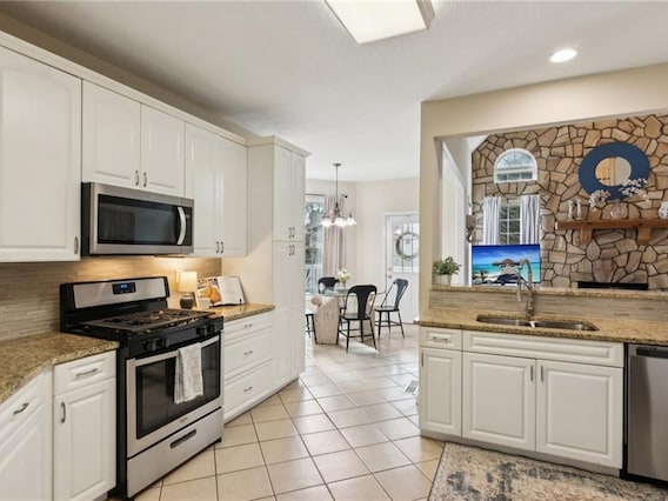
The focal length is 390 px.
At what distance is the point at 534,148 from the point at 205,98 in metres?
5.15

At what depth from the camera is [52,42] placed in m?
2.43

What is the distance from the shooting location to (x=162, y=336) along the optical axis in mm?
2316

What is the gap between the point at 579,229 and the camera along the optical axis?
5.74 meters

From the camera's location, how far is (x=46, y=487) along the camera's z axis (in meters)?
1.78

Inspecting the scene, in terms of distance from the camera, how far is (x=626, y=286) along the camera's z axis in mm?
5388

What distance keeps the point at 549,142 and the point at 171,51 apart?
5667 mm

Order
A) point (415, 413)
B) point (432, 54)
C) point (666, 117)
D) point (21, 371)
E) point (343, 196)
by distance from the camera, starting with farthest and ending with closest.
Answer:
point (343, 196) > point (666, 117) > point (415, 413) > point (432, 54) > point (21, 371)

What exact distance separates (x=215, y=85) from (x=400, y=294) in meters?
4.34

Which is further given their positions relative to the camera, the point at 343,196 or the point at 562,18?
the point at 343,196

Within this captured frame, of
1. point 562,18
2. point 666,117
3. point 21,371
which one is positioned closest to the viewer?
point 21,371

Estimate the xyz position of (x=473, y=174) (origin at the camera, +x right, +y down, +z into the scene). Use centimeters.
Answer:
(236, -129, 657)

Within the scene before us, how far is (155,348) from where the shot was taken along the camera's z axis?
7.50ft

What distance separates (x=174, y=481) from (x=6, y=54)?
2.44 meters

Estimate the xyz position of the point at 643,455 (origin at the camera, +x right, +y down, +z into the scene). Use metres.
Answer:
(1.82, 1.21, 2.27)

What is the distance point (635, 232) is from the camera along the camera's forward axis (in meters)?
5.49

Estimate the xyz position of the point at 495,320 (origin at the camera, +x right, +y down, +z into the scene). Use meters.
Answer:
(1.29, 0.56, 3.09)

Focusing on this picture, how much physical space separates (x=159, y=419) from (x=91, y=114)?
1.83m

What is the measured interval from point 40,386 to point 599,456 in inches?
120

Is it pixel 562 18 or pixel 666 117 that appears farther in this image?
pixel 666 117

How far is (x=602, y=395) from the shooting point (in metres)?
2.34

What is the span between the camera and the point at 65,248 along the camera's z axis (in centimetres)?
214

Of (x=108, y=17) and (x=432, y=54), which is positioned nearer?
(x=108, y=17)
